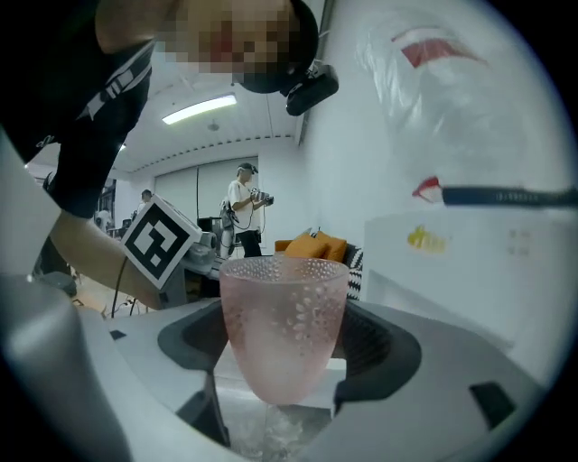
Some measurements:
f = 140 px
[request] Depth reading at the spot at pixel (x=314, y=115)? (in metres)
[reply] 1.6
[request] The spot at pixel (x=319, y=204) is how far from the camera? (in metres)
[reply] 1.9
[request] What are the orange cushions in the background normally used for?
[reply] They are used to make a seat more comfortable to sit on or lean against.
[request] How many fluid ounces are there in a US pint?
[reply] There are 16 US fluid ounces in a US pint.
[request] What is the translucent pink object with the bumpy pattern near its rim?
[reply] A cup
[request] Depth estimate for the spot at pixel (x=278, y=191), please. (in metres)
[reply] 2.9
[request] Please report the distance between the lens and the spot at pixel (x=296, y=207). (in metres)
[reply] 2.9
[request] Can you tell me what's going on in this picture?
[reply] A gripper is positioned around a translucent pink cup in a white room, with a person leaning in close and another standing in the background.
